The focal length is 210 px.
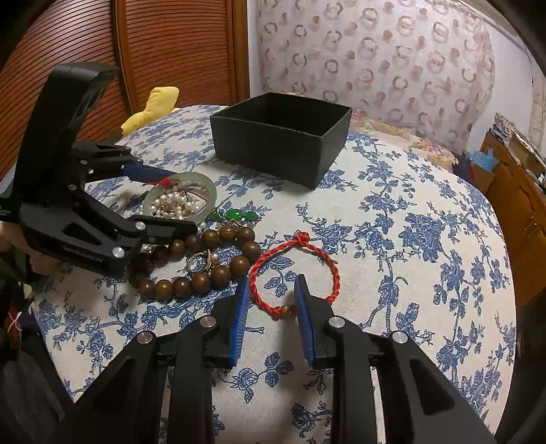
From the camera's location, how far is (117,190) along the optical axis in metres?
0.212

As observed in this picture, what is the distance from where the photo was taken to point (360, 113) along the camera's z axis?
1675 mm

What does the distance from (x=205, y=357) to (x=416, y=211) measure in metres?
0.223

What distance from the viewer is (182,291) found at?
0.123 metres

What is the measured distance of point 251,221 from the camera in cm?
17.2

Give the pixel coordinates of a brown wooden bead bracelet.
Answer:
[201,263]

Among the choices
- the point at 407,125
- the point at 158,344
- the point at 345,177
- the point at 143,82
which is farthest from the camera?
the point at 407,125

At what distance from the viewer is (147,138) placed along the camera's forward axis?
12.33 inches

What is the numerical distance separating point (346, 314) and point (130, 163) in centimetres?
21.8

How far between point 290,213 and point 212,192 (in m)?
0.071

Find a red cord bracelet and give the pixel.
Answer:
[293, 270]

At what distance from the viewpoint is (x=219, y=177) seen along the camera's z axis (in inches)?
8.47

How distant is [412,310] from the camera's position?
0.383 ft

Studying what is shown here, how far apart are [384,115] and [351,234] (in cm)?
201.8

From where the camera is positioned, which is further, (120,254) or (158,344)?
(120,254)

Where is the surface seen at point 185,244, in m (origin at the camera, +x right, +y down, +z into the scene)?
(-0.065, 0.010, 0.149)

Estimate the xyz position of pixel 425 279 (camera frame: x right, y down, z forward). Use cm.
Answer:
(12.2, 3.9, 13.2)

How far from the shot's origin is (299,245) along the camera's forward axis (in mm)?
157

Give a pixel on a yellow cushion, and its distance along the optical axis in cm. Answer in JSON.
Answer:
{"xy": [150, 109], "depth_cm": 50.7}

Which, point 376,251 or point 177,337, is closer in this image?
point 177,337

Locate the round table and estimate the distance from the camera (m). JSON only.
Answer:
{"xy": [410, 239], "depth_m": 0.158}
